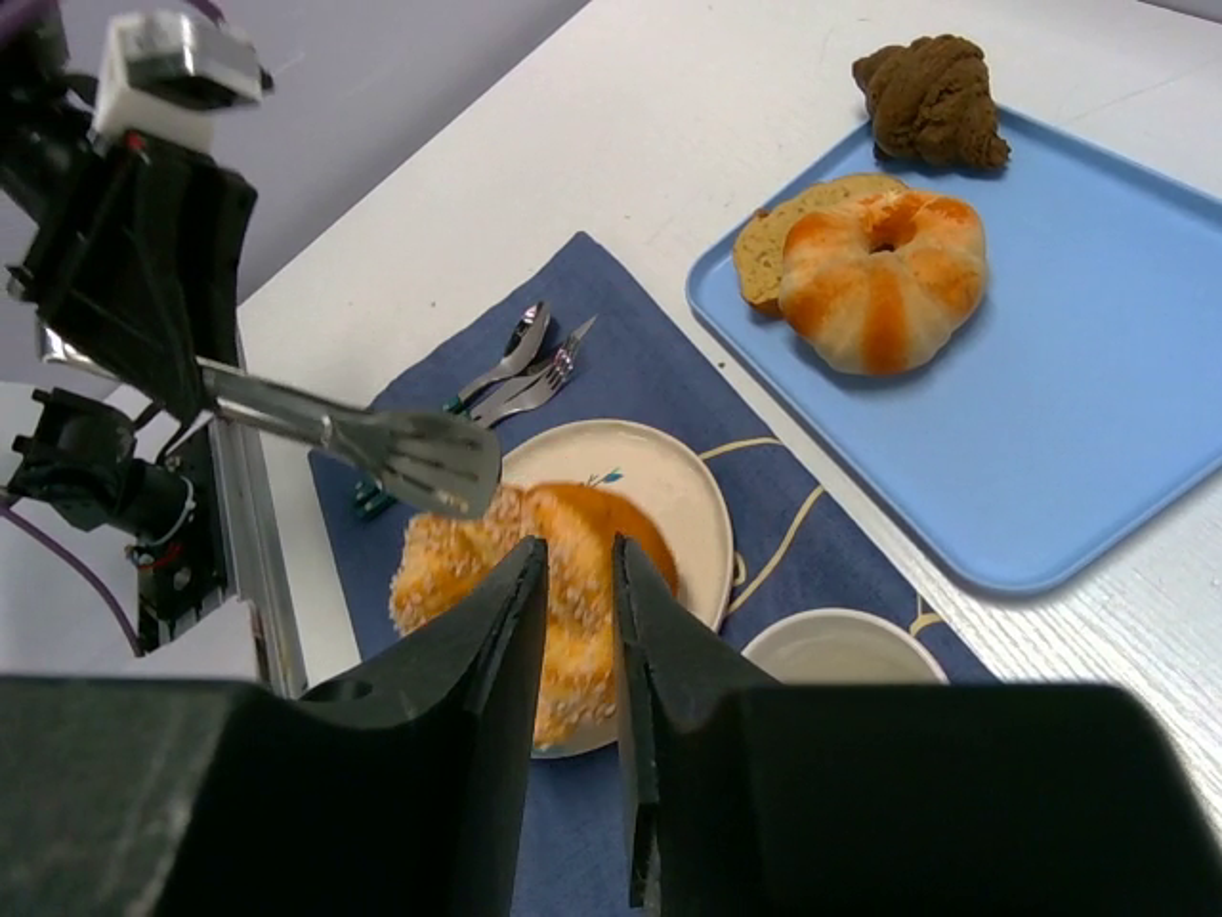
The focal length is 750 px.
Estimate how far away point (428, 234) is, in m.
0.722
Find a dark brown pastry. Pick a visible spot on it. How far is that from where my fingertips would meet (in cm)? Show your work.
Where the fingertips would meet: pixel (579, 553), depth ≈ 14.9 cm
Dark brown pastry: pixel (930, 106), depth ≈ 43.9 cm
Forward = object depth − fingertip depth = 43.9 − 14.9 = 29.0 cm
Right of the fingertips ≈ 19.5 cm
Down from the fingertips ≈ -23.2 cm
Straight-line distance = √(forward² + right² + down²) = √(29.0² + 19.5² + (-23.2)²) = 41.9 cm
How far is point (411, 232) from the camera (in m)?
0.740
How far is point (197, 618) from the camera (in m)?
0.608
